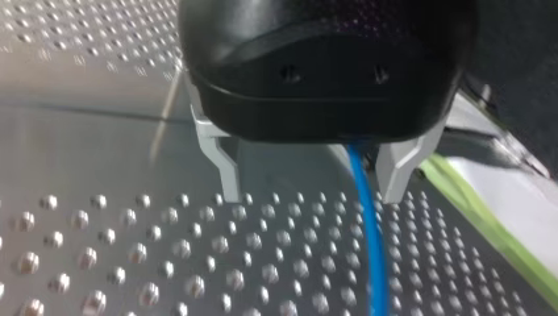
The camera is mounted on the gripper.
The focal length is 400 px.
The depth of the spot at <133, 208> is 18.8 cm.
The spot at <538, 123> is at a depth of 60.2 cm.
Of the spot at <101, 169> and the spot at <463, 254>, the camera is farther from the spot at <463, 254>.
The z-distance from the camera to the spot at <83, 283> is 15.0 cm.
